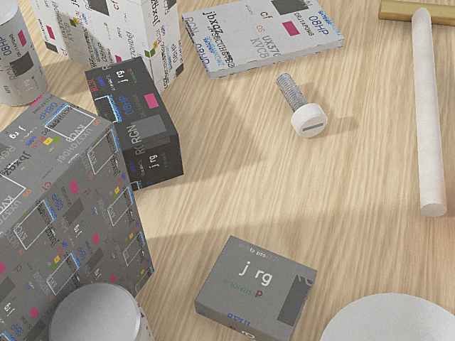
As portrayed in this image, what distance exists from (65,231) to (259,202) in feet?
0.841

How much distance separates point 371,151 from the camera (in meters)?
0.605

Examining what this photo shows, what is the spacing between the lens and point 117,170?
0.379 metres

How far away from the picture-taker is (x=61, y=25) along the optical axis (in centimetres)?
66.4

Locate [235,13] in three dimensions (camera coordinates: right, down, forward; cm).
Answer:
(1.1, -21.9, 74.3)

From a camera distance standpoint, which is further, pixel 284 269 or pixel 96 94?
pixel 96 94

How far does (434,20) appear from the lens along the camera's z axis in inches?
28.65

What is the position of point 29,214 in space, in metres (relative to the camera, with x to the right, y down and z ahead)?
(-0.115, 0.025, 0.310)

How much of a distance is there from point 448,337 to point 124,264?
28.8cm

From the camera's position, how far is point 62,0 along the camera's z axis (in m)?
0.626

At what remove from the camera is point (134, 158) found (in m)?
0.536

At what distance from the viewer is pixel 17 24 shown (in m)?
0.586

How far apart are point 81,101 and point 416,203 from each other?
1.349ft

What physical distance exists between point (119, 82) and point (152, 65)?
58 millimetres

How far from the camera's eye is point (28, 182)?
32.0cm

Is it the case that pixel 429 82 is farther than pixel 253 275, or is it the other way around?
pixel 429 82

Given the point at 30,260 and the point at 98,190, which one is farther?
the point at 98,190

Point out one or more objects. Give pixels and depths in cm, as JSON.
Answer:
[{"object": "box", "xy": [137, 121], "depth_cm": 54.5}]
